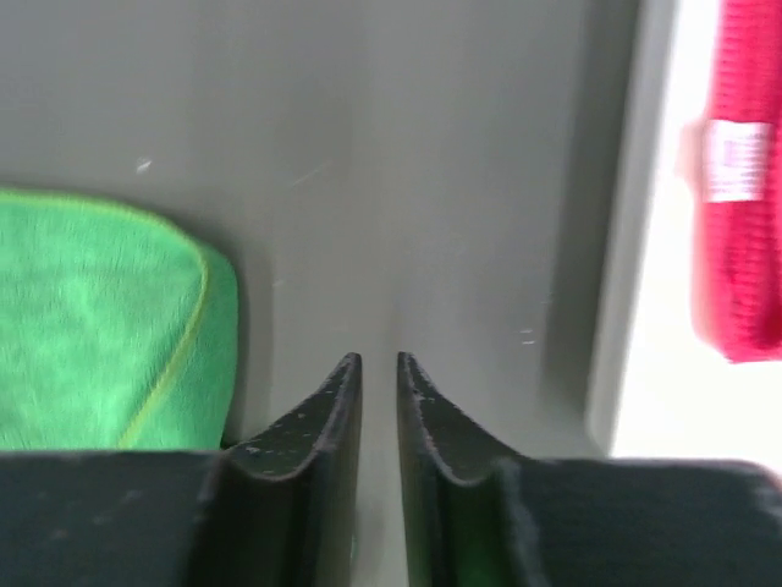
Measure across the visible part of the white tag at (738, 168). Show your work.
Physical size ≈ 2.5 cm
Edge pixels: (738, 122), (738, 201)
Size in the image = 201 − 122 = 79 px
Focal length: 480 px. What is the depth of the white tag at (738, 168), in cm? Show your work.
Distance = focal length × physical size ÷ size in the image = 480 × 2.5 ÷ 79 = 15.2 cm
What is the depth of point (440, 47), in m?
0.191
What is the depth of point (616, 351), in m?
0.179
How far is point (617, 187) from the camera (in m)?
0.194
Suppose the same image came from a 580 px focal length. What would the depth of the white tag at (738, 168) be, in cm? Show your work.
Distance = focal length × physical size ÷ size in the image = 580 × 2.5 ÷ 79 = 18.4 cm
